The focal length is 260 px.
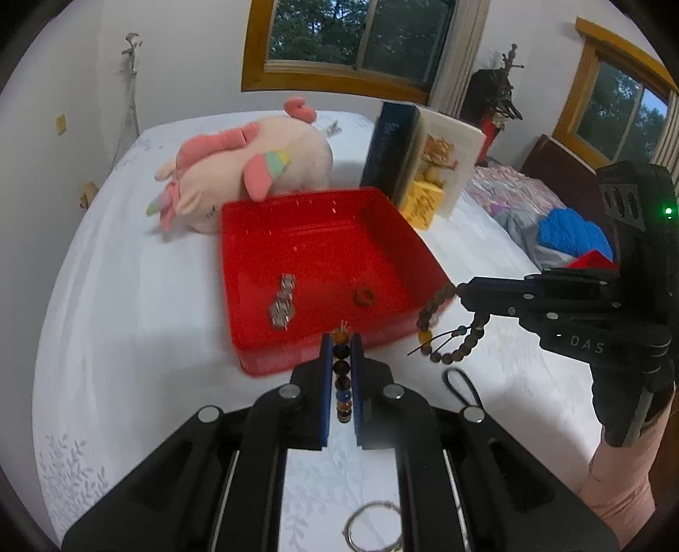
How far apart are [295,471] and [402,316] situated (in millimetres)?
188

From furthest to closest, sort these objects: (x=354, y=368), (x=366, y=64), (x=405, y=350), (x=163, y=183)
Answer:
(x=366, y=64) > (x=163, y=183) > (x=405, y=350) > (x=354, y=368)

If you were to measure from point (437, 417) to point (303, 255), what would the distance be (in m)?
0.330

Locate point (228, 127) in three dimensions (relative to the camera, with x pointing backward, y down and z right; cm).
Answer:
(-72.4, -52.0, -38.4)

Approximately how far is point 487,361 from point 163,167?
543 mm

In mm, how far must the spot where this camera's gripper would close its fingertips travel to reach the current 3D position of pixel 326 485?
171

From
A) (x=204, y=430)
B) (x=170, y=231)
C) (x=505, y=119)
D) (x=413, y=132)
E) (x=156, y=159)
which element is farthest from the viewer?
(x=505, y=119)

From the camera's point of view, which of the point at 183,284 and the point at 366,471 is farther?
the point at 183,284

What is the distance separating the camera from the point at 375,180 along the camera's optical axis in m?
0.408

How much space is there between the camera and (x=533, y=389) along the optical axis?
277 millimetres

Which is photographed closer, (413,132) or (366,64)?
(413,132)

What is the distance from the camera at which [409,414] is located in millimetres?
68

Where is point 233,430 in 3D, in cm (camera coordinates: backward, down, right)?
(-6.5, 4.6, -3.3)

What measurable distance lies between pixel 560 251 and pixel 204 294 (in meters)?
0.974

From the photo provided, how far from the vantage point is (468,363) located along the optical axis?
0.980 ft

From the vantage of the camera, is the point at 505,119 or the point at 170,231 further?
the point at 505,119

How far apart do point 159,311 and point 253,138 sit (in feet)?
0.908

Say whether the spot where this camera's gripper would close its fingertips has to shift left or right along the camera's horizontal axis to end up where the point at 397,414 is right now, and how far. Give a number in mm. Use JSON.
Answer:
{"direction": "right", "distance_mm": 18}

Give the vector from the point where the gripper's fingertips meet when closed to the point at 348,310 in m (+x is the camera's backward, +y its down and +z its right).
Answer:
(-0.199, 0.004, 0.010)

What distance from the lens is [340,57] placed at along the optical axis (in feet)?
4.591

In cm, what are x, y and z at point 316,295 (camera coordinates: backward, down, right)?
(-33.6, 2.0, -3.1)

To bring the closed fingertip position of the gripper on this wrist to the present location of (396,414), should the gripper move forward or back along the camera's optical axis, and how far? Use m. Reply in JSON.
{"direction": "back", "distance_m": 0.060}

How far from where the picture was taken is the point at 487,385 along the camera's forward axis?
0.918ft

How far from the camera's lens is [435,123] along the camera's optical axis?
0.385m

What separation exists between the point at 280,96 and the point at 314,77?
27.1 centimetres

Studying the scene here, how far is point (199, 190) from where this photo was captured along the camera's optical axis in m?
0.292

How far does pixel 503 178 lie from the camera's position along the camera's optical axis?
70.10 inches
